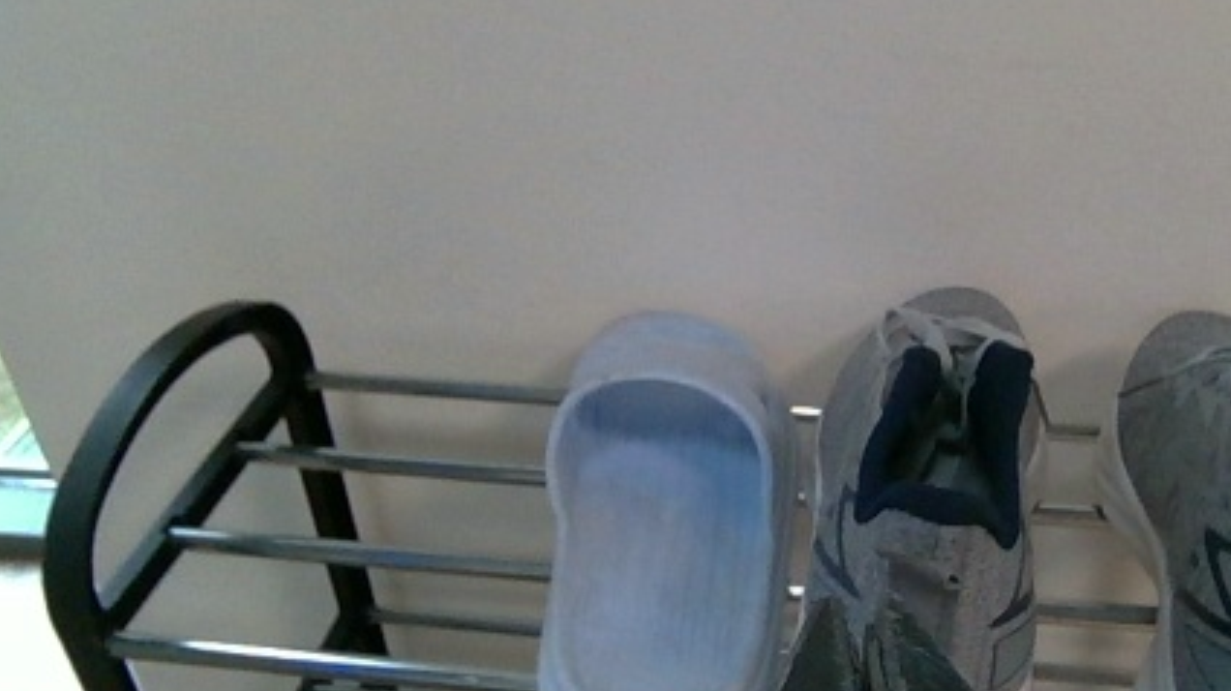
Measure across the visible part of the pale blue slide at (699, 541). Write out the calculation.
Real span ≈ 9.3 cm
Edges: (555, 535), (787, 545)
Span in pixels = √((787 − 555)² + (545 − 535)²) = 232 px
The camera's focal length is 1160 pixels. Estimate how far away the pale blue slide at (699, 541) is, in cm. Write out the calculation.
Distance from the camera = focal length × real span ÷ span in pixels = 1160 × 9.3 ÷ 232 = 46.5 cm
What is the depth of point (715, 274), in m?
0.569
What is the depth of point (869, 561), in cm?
34.0
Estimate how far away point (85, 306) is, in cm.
60.8
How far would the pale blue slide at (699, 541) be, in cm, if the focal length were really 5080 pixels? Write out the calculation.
Distance from the camera = focal length × real span ÷ span in pixels = 5080 × 9.3 ÷ 232 = 203.6 cm
